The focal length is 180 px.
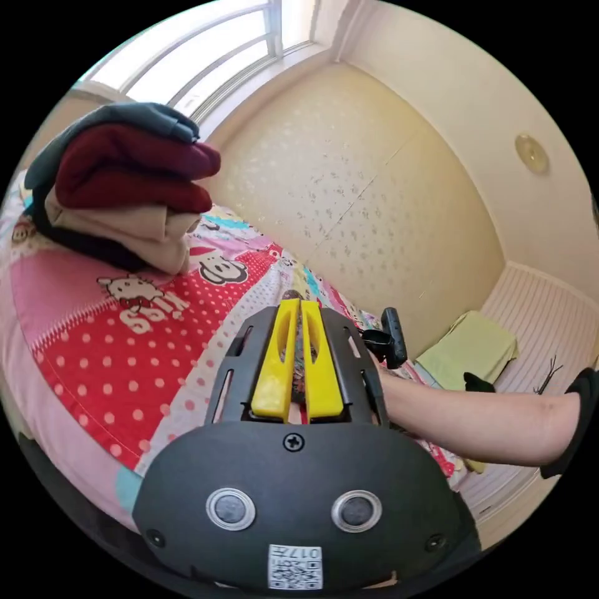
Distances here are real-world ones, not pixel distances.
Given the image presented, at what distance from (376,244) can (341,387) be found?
162.2 cm

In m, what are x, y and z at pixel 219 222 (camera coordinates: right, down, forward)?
(-0.410, -0.416, 0.763)

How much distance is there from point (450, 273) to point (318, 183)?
65.65 inches

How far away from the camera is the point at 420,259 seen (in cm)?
148.3

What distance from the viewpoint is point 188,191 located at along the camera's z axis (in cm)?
16.0

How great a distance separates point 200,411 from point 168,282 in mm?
199

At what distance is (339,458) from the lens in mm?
41

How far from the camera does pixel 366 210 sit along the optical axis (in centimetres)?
132.7

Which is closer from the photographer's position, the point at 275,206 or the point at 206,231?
the point at 206,231

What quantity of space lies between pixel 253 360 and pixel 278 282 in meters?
0.469

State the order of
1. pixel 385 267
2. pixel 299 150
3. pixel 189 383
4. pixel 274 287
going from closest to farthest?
1. pixel 189 383
2. pixel 274 287
3. pixel 299 150
4. pixel 385 267

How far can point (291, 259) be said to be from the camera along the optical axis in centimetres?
123.5

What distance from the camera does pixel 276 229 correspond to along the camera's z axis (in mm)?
1389

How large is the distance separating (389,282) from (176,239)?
67.31 inches

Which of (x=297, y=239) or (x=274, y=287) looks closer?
(x=274, y=287)

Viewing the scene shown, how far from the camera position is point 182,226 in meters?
0.175

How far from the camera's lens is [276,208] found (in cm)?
132.5

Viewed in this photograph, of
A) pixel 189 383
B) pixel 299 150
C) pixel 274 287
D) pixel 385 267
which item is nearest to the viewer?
pixel 189 383

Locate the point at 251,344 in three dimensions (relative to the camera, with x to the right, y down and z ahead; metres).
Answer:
(-0.026, 0.019, 0.087)

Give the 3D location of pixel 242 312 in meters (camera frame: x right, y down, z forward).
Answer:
(-0.099, 0.010, 0.283)

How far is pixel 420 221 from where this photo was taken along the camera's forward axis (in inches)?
52.91

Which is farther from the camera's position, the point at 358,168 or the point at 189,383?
the point at 358,168

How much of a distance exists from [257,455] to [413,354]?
2372 millimetres
